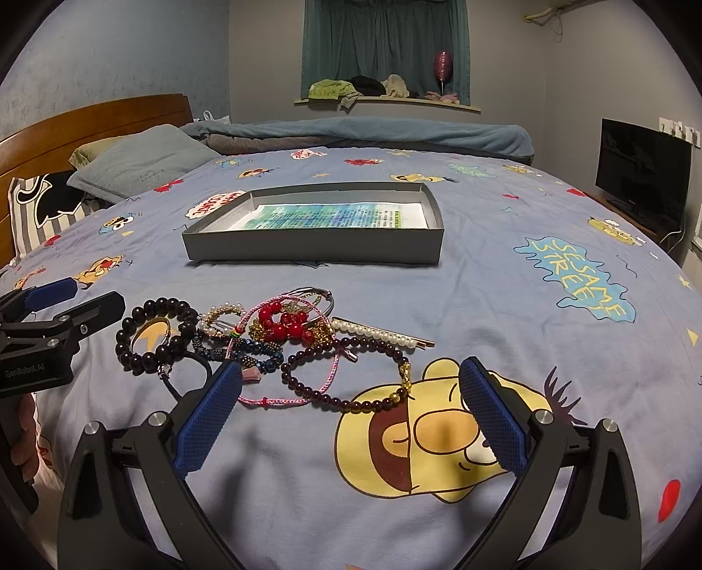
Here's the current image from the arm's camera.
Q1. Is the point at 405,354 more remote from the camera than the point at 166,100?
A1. No

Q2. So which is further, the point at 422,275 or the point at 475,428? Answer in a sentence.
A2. It would be the point at 422,275.

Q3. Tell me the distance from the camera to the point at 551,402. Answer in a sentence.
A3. That's 12.2cm.

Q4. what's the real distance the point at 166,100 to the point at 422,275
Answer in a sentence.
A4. My estimate is 198.6cm.

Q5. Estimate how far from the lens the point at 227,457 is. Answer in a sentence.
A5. That's 11.2cm.

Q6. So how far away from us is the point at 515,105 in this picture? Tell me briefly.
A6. Roughly 164.1cm from the viewpoint.

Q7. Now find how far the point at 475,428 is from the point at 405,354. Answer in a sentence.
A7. My estimate is 6.4cm.

